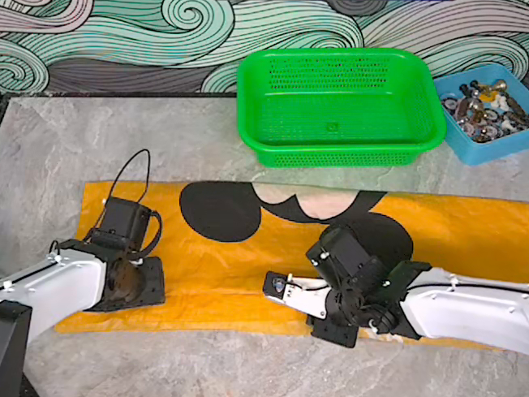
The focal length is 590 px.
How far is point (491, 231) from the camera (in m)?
1.021
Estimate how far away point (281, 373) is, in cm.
87.1
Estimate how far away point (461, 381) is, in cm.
86.3
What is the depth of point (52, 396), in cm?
85.1
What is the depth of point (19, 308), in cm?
48.5
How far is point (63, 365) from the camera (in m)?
0.877
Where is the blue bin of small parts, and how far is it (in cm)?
(490, 113), 119.9 cm
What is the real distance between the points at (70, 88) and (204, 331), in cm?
62.9
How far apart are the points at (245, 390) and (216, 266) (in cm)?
20.0
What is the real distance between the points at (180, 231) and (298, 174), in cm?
25.4
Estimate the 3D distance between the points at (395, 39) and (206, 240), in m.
0.555
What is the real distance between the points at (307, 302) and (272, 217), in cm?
25.1
